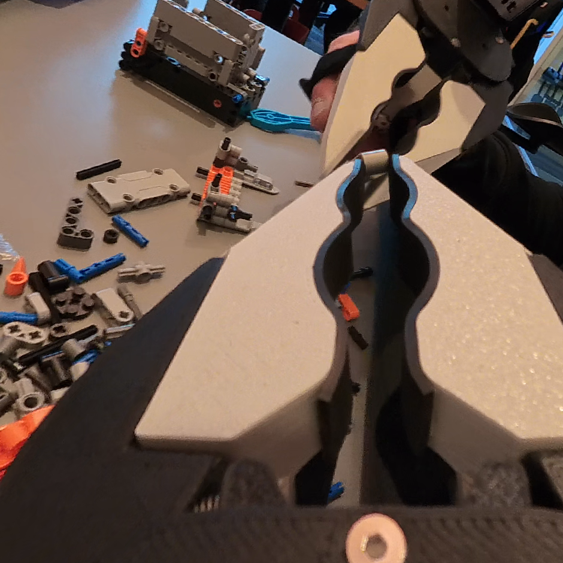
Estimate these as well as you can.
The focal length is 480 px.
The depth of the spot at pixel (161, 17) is 38cm.
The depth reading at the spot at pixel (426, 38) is 23cm.
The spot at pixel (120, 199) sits 30cm from the camera.
